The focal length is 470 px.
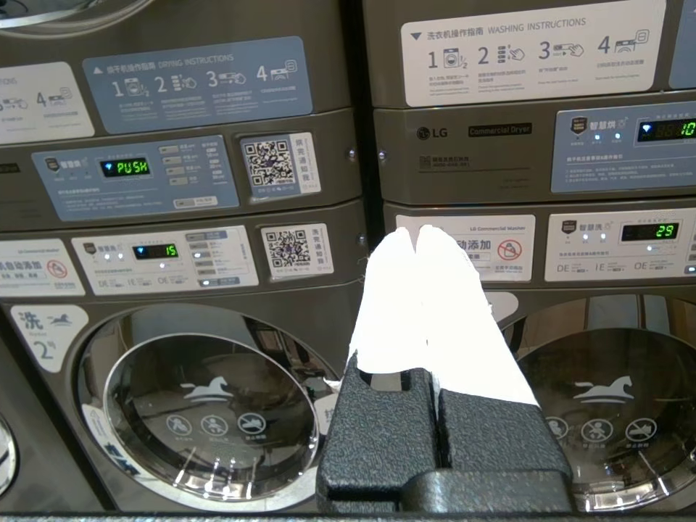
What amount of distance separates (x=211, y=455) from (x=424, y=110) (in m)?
0.799

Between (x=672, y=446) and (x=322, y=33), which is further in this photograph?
(x=672, y=446)

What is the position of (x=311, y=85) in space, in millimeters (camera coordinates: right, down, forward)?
(-46, -223, 607)

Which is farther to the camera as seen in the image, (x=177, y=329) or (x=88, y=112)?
(x=177, y=329)

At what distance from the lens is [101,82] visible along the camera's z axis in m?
0.622

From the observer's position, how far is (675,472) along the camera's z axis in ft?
2.673

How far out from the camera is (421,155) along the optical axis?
611 mm

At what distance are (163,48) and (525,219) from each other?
19.99 inches

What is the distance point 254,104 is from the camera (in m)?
0.621

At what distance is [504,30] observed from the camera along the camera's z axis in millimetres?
516

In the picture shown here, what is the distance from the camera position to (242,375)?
2.866 ft

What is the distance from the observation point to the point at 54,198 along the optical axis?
0.714m

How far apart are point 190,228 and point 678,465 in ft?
3.057

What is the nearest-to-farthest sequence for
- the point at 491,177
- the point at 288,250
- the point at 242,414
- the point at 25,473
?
the point at 491,177, the point at 288,250, the point at 242,414, the point at 25,473

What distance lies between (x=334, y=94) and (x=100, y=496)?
43.79 inches

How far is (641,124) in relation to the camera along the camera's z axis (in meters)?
0.533

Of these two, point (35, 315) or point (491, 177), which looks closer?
point (491, 177)

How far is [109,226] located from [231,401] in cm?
38.8

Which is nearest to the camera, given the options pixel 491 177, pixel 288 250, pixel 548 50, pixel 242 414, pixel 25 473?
pixel 548 50

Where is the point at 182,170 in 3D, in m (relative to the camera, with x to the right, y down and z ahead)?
(-0.229, -0.125, 0.672)

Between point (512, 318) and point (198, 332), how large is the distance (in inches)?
20.46

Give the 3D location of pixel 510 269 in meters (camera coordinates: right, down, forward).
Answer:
(0.231, 0.012, 0.660)

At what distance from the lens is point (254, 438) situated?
943 millimetres
